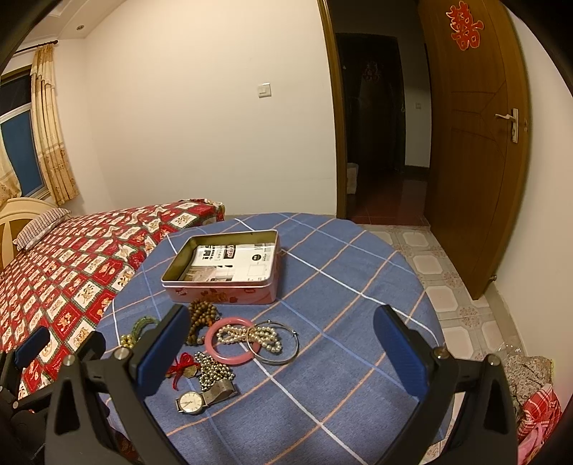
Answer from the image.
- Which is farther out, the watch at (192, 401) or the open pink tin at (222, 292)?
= open pink tin
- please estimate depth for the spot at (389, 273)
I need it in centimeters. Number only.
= 33.7
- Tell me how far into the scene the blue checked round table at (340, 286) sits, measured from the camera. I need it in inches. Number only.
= 13.5
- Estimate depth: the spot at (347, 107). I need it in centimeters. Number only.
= 236.5
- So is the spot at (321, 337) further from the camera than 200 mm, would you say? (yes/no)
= yes
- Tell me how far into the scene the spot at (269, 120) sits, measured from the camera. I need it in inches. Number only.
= 51.2
